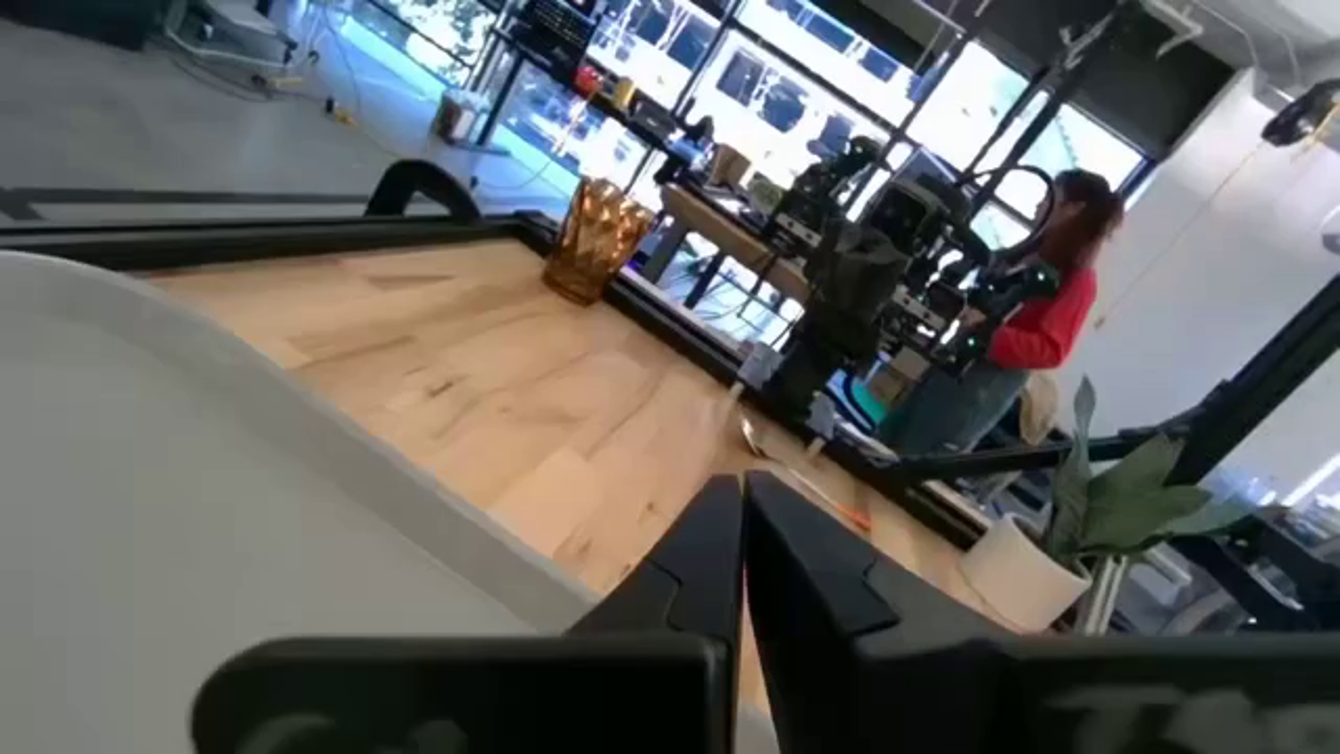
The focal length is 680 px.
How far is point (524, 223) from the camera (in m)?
0.773
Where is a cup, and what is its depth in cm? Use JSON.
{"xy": [593, 237], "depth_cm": 70.0}
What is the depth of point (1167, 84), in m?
3.137
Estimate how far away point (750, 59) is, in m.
3.668
